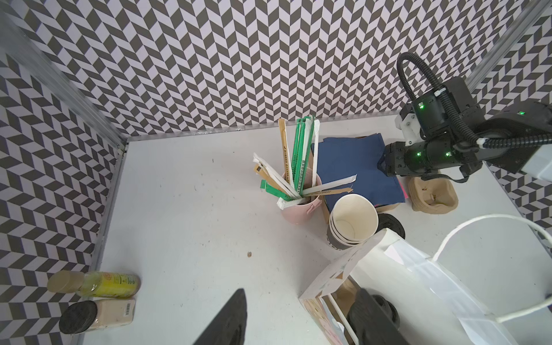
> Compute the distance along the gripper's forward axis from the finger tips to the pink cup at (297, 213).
31 centimetres
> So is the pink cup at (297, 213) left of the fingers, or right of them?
right
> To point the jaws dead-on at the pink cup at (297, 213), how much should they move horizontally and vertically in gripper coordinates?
2 centimetres right, 17 centimetres down
